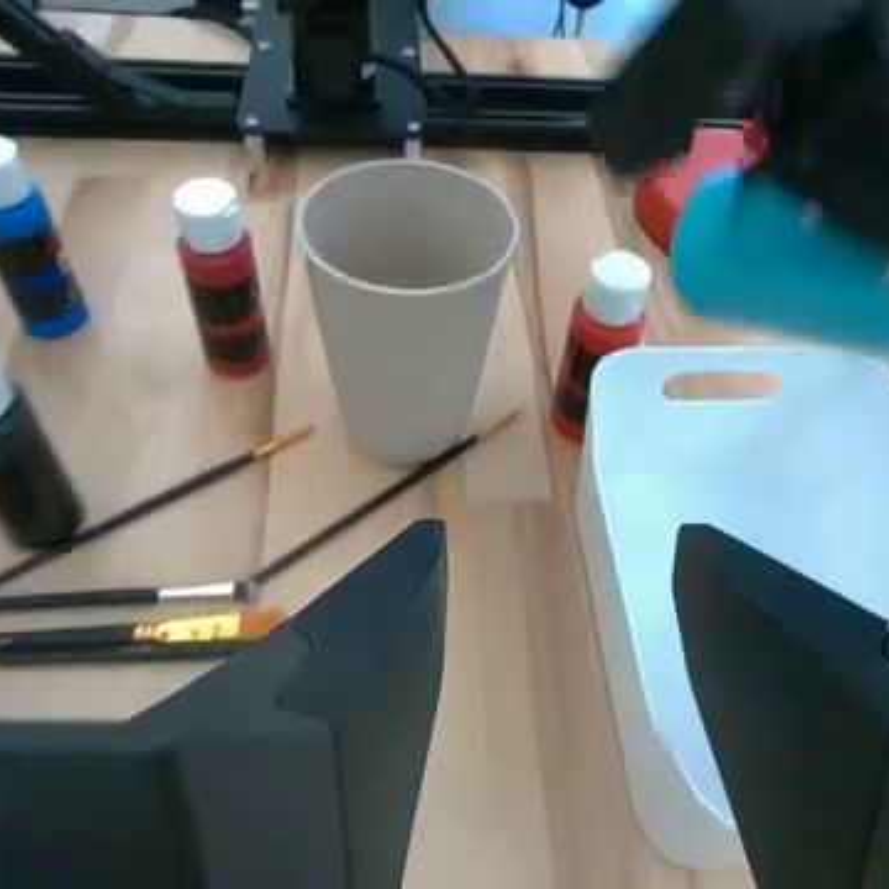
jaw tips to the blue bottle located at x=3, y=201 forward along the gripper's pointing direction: 28.3 cm
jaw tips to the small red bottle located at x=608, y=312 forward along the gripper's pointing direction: 25.3 cm
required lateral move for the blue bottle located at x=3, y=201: Left
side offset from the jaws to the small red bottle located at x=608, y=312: 3.7 cm to the right
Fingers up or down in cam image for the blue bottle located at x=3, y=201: Up
